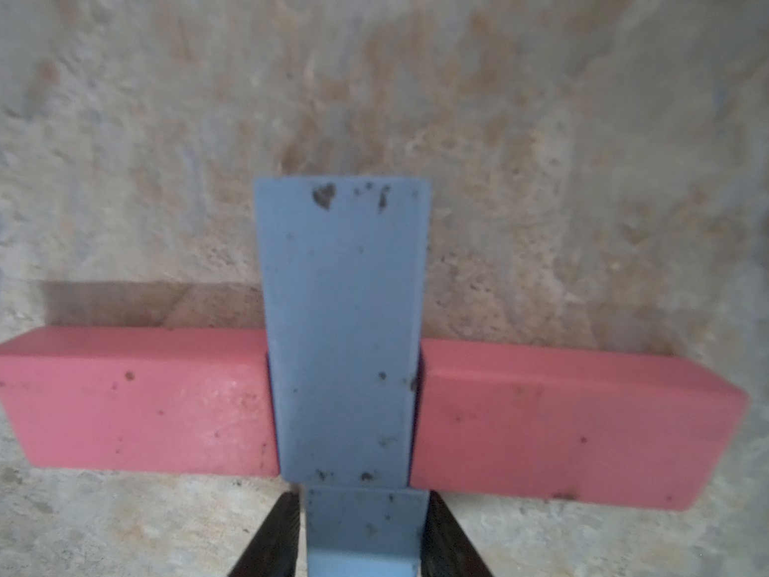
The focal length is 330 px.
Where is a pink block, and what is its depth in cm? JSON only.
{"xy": [543, 423], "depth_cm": 6.7}
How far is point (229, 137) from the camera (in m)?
0.07
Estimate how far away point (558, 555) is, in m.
0.10
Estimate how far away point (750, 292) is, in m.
0.07
